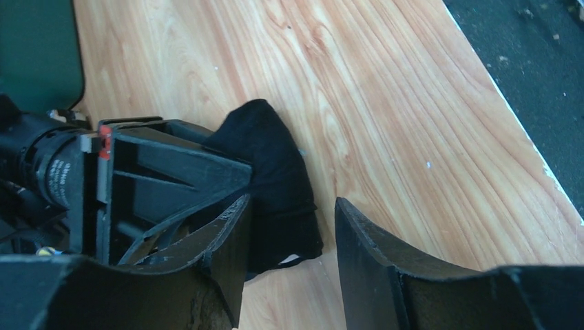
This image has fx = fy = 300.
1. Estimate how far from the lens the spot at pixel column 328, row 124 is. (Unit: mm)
The camera is 167 mm from the spot at pixel column 328, row 124.
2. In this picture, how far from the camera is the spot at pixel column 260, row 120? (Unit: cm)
Roughly 16.9 cm.
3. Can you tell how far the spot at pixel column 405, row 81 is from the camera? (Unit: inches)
Approximately 5.6 in.
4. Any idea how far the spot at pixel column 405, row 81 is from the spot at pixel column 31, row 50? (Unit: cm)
Somewhere around 38.8 cm.
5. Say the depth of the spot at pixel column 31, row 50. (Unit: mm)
Maybe 315 mm.
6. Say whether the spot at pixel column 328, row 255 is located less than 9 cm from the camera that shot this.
No
